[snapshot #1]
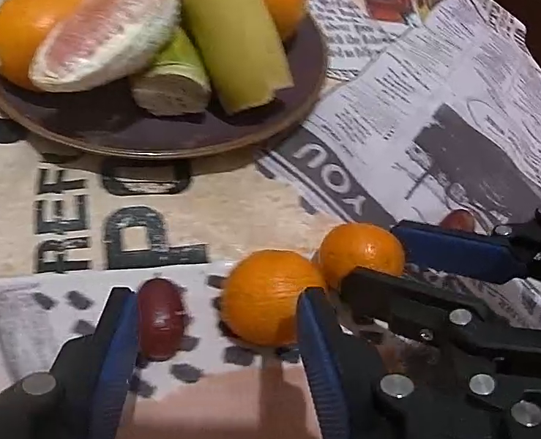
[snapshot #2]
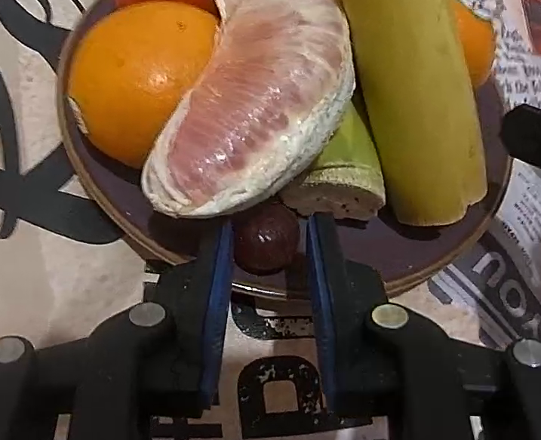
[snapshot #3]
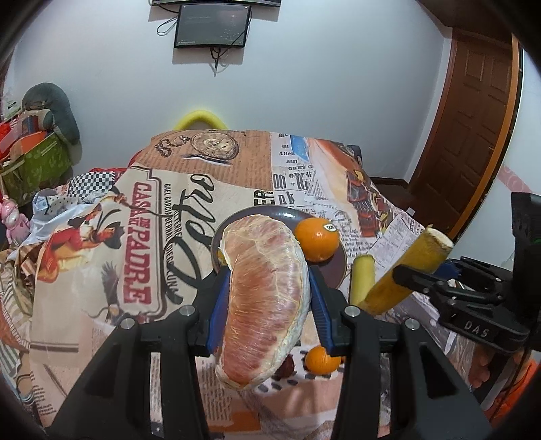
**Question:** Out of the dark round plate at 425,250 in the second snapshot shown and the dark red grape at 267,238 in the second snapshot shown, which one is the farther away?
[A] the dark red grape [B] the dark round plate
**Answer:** B

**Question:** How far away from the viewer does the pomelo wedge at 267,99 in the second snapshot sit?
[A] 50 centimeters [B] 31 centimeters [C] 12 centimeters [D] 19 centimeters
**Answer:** C

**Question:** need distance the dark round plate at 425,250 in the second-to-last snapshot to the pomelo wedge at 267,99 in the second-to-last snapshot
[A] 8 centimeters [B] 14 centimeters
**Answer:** A

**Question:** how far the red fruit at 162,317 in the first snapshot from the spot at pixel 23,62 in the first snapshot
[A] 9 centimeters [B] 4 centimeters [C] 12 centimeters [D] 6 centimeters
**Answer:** C

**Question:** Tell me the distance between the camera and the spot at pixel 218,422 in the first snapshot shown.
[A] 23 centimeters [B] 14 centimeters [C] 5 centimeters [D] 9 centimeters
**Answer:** B

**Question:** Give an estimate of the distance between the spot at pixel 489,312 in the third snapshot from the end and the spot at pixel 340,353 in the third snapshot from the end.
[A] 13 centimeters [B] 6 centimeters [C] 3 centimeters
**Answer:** B

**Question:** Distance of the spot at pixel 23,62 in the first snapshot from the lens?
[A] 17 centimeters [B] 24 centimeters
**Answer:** A

